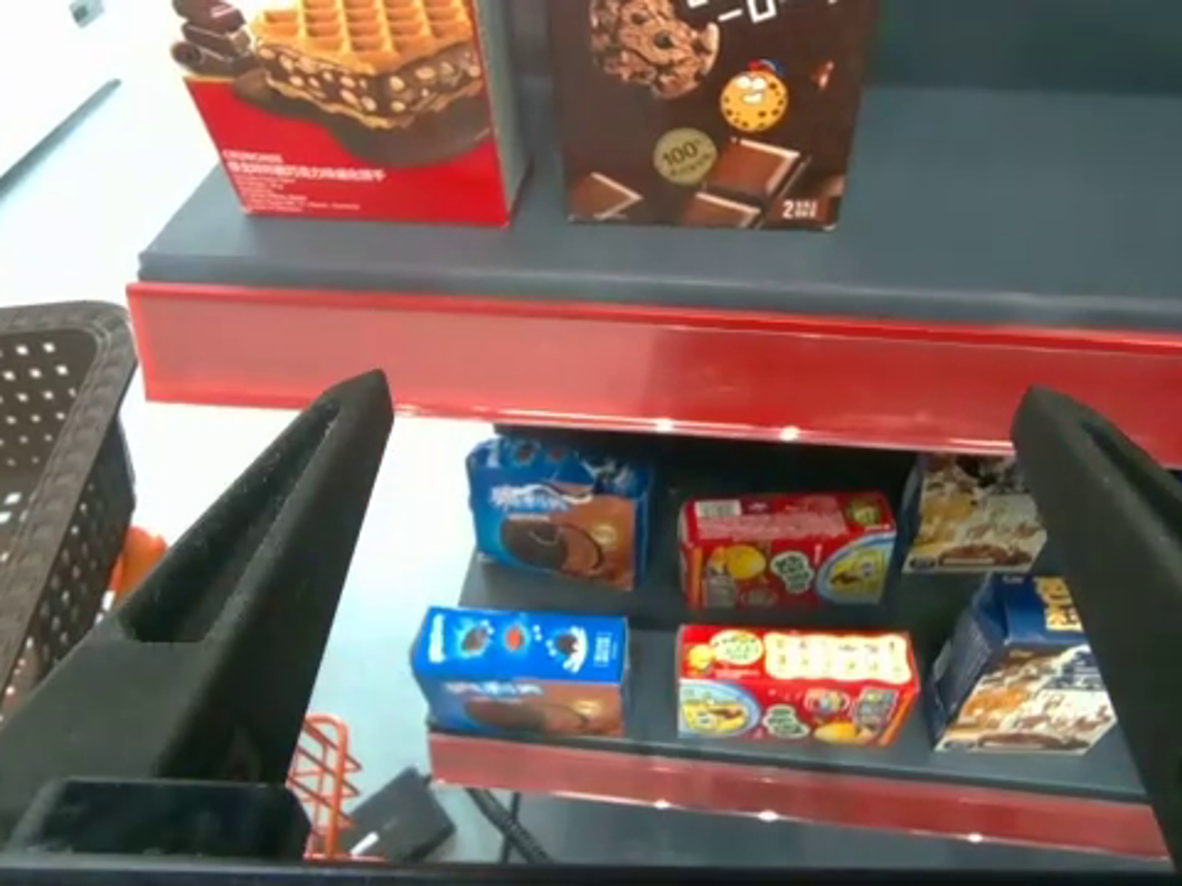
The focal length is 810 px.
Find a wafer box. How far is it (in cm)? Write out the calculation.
Location: (350, 89)
Opposite edges: (200, 113), (515, 113)
Apparent span = 515 - 200 = 315 px
Actual span ~ 9.9 cm
Distance from the camera = focal length * actual span / apparent span = 810 * 9.9 / 315 = 25.5 cm
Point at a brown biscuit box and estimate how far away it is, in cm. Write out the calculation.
Location: (705, 84)
Opposite edges: (560, 114), (855, 114)
Apparent span = 855 - 560 = 295 px
Actual span ~ 8.8 cm
Distance from the camera = focal length * actual span / apparent span = 810 * 8.8 / 295 = 24.2 cm
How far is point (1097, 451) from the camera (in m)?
0.11
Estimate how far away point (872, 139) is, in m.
0.30
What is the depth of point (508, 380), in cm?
25.9
